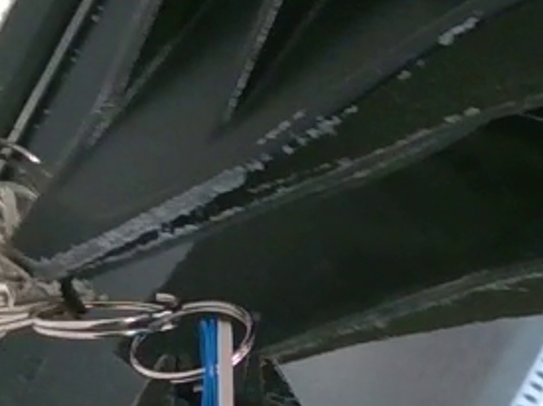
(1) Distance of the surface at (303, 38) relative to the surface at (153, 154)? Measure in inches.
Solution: approx 1.1 inches
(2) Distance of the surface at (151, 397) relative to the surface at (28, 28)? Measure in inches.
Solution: approx 12.1 inches
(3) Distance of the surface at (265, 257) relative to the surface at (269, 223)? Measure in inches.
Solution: approx 0.3 inches
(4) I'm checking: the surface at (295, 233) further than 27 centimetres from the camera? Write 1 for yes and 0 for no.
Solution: 0
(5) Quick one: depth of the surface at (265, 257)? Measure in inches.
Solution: It's 6.3 inches away.
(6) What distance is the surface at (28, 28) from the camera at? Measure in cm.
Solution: Its depth is about 38.8 centimetres.
